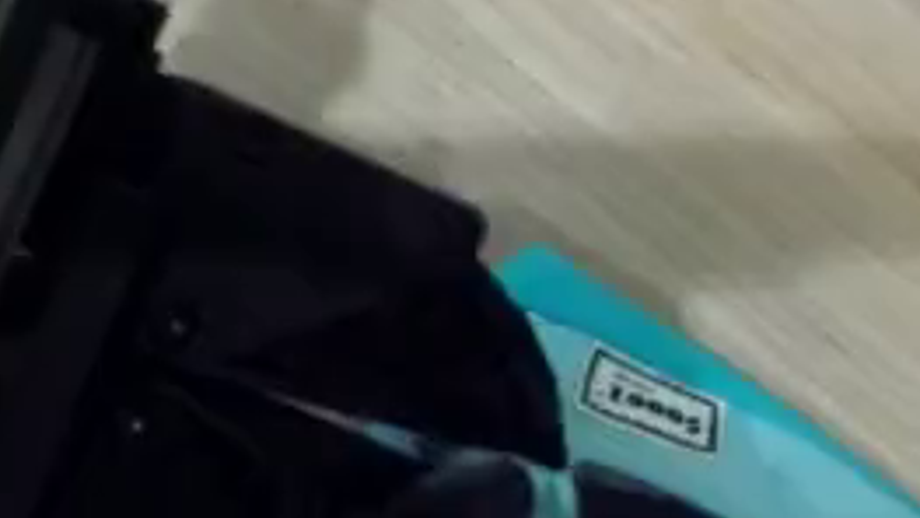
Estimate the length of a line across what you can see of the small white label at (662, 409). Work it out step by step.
Actual size ≈ 3.2 cm
Edges: (587, 375), (717, 435)
Size in pixels = √((717 − 587)² + (435 − 375)²) = 143 px
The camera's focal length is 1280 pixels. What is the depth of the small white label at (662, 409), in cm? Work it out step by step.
Depth = focal length × actual size / size in pixels = 1280 × 3.2 / 143 = 28.6 cm
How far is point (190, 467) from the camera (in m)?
0.197
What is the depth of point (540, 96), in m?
0.329
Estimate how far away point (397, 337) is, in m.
0.212
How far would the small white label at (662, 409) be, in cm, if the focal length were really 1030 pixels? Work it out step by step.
Depth = focal length × actual size / size in pixels = 1030 × 3.2 / 143 = 23.0 cm
